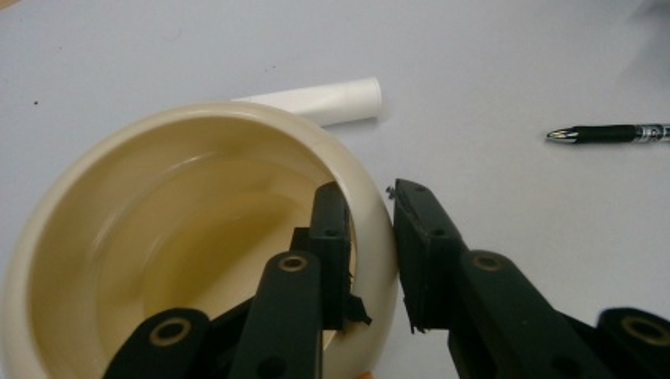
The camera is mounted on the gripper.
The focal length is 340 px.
Say whether pixel <21, 191> sits closer to the lens than pixel <54, 79> does. (Y/N)
Y
At what distance from the camera does pixel <169, 103> appear?
22.2 cm
What is the distance between the camera and pixel <539, 206>?
20.2 cm
Estimate how far from the lens pixel <542, 225> is.
19.7 cm
Camera distance of pixel <176, 92>?
22.6 cm
what is distance of pixel <169, 105> to the camera
22.1 cm
How far is pixel <176, 92> away from pixel <169, 103>?
0.9 cm
